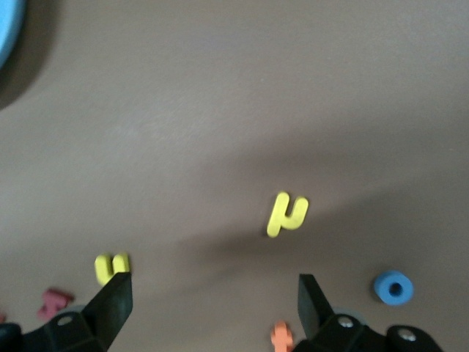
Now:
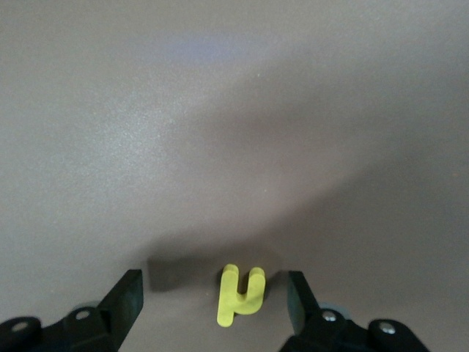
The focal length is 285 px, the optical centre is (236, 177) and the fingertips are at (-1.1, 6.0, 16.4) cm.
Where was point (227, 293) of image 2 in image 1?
[278, 209]
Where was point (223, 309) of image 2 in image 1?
[273, 222]
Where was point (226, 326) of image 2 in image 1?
[274, 237]
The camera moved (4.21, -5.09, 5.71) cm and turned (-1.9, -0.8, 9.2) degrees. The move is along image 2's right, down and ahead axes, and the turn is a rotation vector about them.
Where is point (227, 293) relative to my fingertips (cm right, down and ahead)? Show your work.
Same point in image 1: (278, 209)
Lens distortion: small
Without the rotation = (278, 209) rotated by (1.9, 0.8, -9.2) degrees = (286, 192)
Disparity in y = 192 - 293 = -101 px
Pixels from centre = 192 - 177 = 15 px
Depth = (focal length * move down - pixels from centre * move ahead) / disparity = (285 * (-5.09) - 15 * 5.71) / (-101) = (-1450.65 - 85.65) / (-101) = -1536.3 / (-101) = 15.2 cm
Right of the camera = (x - centre x) * depth / focal length = (227 - 236) * 15.2 / 285 = -0.5 cm
Down from the camera = (y - centre y) * depth / focal length = (293 - 177) * 15.2 / 285 = 6.2 cm
From the fingertips = (right, down, depth) - fingertips = (-0.5, 6.2, 15.2) - (-1.1, 6.0, 16.4) = (0.6, 0.2, -1.2) cm
Between the fingers? yes
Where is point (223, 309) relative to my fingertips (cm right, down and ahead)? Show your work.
Same point in image 1: (273, 222)
Lens distortion: small
Without the rotation = (273, 222) rotated by (1.9, 0.8, -9.2) degrees = (283, 206)
Disparity in y = 206 - 309 = -103 px
Pixels from centre = 206 - 177 = 29 px
Depth = (focal length * move down - pixels from centre * move ahead) / disparity = (285 * (-5.09) - 29 * 5.71) / (-103) = (-1450.65 - 165.59) / (-103) = -1616.24 / (-103) = 15.7 cm
Right of the camera = (x - centre x) * depth / focal length = (223 - 236) * 15.7 / 285 = -0.7 cm
Down from the camera = (y - centre y) * depth / focal length = (309 - 177) * 15.7 / 285 = 7.3 cm
From the fingertips = (right, down, depth) - fingertips = (-0.7, 7.3, 15.7) - (-1.1, 6.0, 16.4) = (0.4, 1.3, -0.7) cm
Between the fingers? maybe
